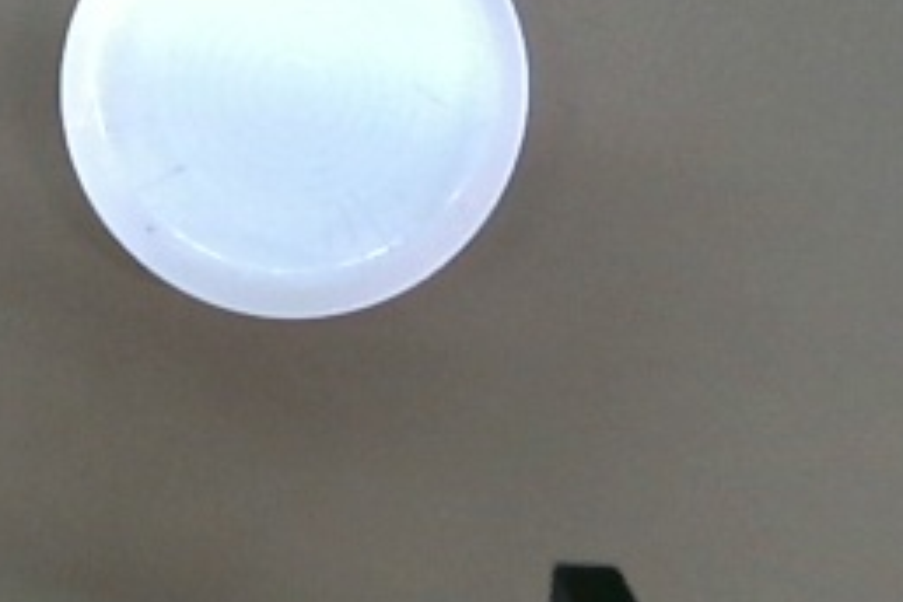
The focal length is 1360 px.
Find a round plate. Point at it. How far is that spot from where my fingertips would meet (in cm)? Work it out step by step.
Where the fingertips would meet: at (168, 596), depth ~ 16.4 cm
Round plate: at (292, 54), depth ~ 55.0 cm
Ahead = object depth - fingertip depth = 55.0 - 16.4 = 38.6 cm
Right of the fingertips ~ 2.5 cm
Down from the fingertips ~ -8.0 cm
Straight-line distance = sqrt(ahead**2 + right**2 + down**2) = sqrt(38.6**2 + 2.5**2 + (-8.0)**2) = 39.5 cm
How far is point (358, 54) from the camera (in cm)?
55.0
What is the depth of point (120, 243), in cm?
57.0
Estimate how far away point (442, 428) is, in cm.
58.4
